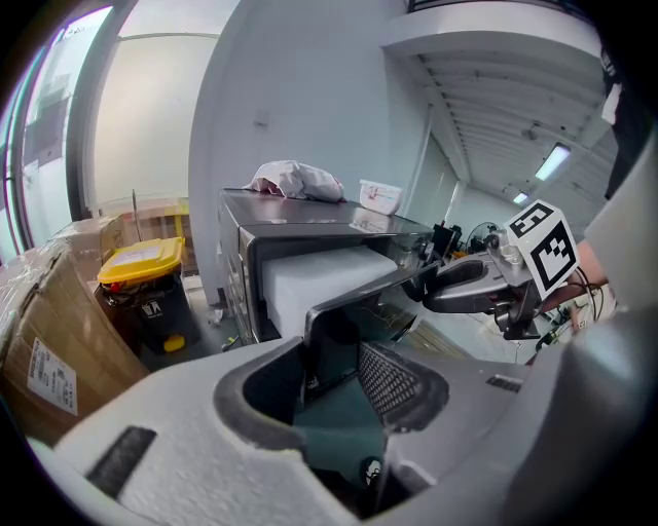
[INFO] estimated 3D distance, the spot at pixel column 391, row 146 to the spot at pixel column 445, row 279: 1733 millimeters
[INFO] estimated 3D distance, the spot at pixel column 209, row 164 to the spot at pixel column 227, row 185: 153 millimeters
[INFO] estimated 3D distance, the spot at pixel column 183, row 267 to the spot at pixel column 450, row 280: 1616 millimeters
